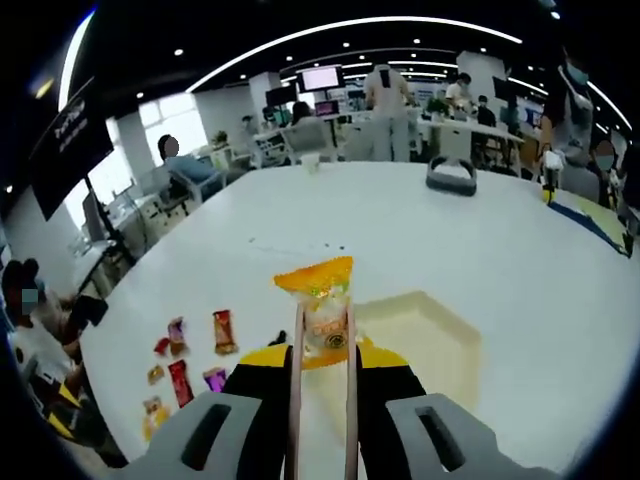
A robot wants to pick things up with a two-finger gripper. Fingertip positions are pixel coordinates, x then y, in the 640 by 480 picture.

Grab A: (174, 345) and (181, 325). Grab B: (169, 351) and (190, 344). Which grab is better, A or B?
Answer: B

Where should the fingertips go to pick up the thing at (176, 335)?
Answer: [[168, 340], [187, 332]]

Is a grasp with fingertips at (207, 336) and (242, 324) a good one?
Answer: Yes

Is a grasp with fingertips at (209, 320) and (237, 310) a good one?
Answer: Yes

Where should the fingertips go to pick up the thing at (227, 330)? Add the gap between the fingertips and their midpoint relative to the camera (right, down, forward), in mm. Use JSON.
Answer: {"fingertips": [[212, 336], [238, 328]], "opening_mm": 52, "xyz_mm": [-161, 138, 300]}

